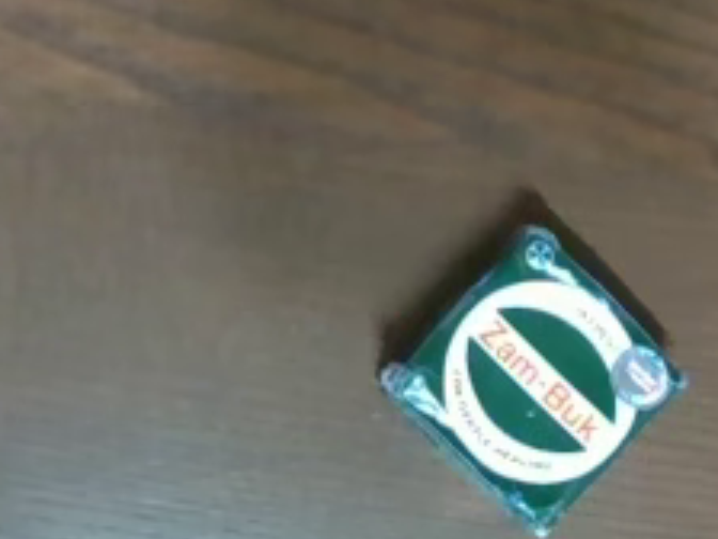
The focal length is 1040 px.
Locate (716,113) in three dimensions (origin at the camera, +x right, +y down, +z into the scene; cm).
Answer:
(11.1, -4.8, 32.3)

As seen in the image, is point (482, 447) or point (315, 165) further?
point (315, 165)

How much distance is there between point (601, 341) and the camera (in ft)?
0.947

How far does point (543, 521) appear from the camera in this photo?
0.282 meters

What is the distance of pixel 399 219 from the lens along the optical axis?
0.312 meters

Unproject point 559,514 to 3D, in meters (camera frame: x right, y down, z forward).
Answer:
(0.056, 0.068, 0.282)

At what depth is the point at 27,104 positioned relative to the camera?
0.307 metres

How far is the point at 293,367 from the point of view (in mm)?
305

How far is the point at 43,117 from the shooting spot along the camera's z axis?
1.007ft

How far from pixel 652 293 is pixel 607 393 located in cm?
4.5

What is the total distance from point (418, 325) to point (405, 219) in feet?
0.104

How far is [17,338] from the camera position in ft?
0.985

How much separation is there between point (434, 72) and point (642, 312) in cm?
9.6

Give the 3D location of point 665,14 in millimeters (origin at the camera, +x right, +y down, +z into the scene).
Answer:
(94, -78, 325)

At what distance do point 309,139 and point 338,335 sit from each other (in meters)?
0.058

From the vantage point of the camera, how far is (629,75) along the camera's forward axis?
0.322m

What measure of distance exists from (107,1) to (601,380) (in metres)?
0.178

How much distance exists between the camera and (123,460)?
0.299 meters

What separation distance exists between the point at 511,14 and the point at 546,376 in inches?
4.39

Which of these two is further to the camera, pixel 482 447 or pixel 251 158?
pixel 251 158
